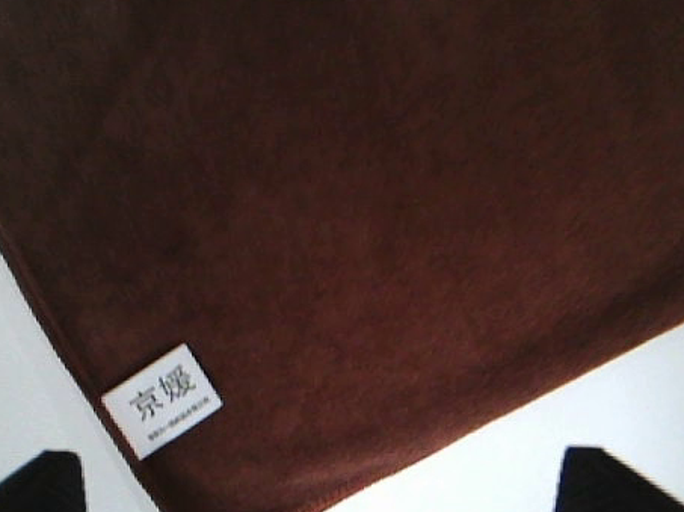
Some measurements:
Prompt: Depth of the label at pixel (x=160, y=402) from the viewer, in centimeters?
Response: 27.0 cm.

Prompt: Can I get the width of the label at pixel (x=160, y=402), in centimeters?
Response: 3.6 cm.

